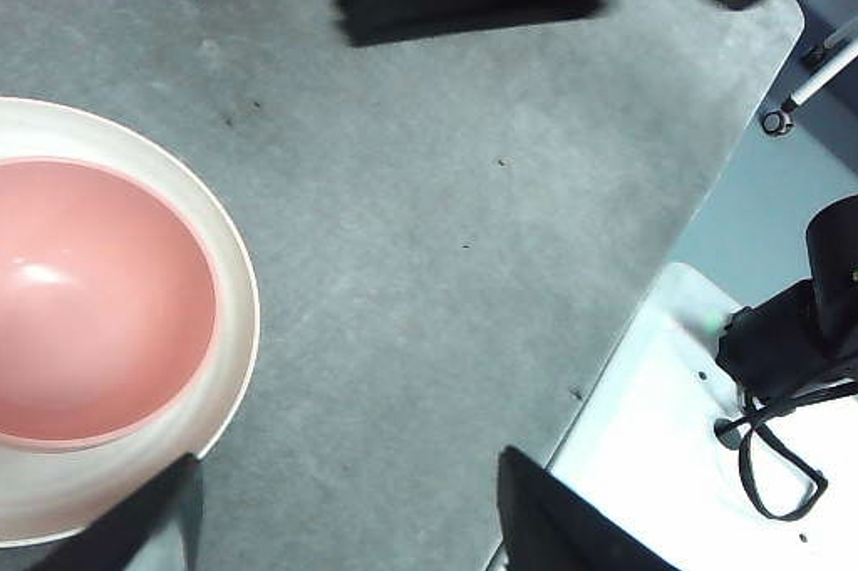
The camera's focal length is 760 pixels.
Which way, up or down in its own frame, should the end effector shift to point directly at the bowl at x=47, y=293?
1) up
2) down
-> 2
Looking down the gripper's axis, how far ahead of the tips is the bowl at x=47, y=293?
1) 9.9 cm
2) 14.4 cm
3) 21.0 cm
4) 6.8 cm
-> 3
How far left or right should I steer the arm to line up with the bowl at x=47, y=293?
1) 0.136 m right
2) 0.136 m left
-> 2
